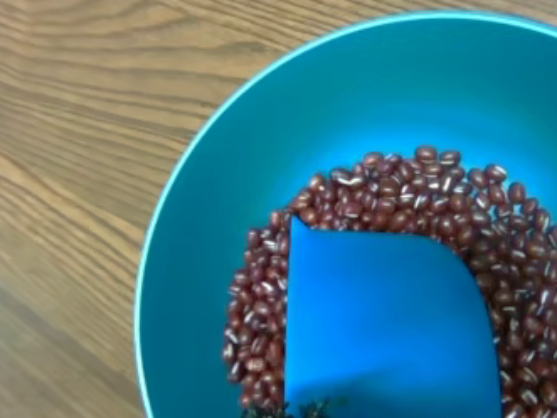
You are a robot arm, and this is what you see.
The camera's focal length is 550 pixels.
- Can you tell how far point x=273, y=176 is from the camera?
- 200 mm.
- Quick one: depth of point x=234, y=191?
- 192 mm.
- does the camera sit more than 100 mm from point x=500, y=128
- Yes.
